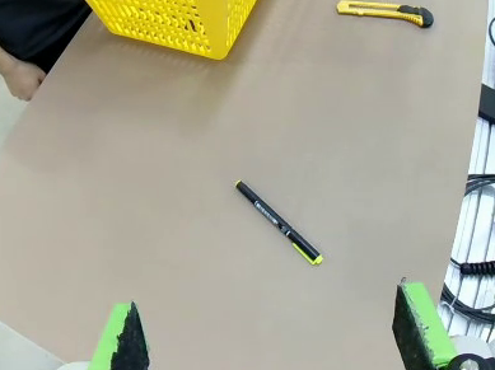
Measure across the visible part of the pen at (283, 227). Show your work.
Physical size ≈ 13.3 cm
Opposite edges: (237, 181), (319, 263)
Apparent size = √((319 − 237)² + (263 − 181)²) = 116 px
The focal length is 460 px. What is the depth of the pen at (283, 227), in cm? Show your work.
Depth = focal length × physical size / apparent size = 460 × 13.3 / 116 = 52.7 cm
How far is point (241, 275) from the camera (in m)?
0.497
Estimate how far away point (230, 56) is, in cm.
62.4
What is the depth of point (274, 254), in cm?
50.4
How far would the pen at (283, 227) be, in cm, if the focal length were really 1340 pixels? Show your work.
Depth = focal length × physical size / apparent size = 1340 × 13.3 / 116 = 153.6 cm
